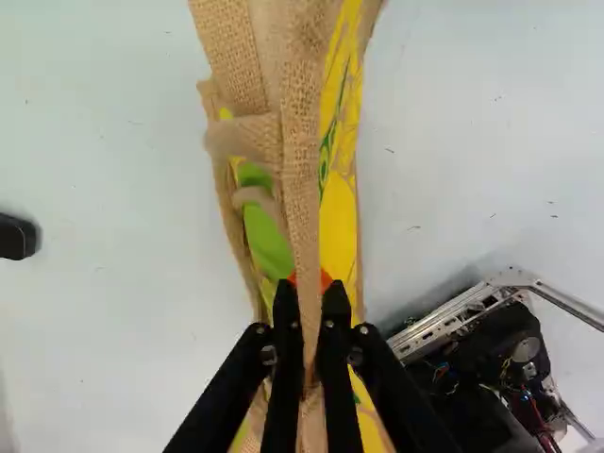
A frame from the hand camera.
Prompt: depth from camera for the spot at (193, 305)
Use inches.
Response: It's 18.0in away.

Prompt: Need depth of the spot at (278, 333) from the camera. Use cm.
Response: Somewhere near 12.6cm.

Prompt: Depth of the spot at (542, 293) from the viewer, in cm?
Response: Approximately 37.1cm.

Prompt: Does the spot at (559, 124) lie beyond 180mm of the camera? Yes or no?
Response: Yes.

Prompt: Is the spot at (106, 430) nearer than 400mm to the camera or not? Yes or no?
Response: No.

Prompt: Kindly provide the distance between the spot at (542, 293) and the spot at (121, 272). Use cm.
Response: Approximately 74.8cm.

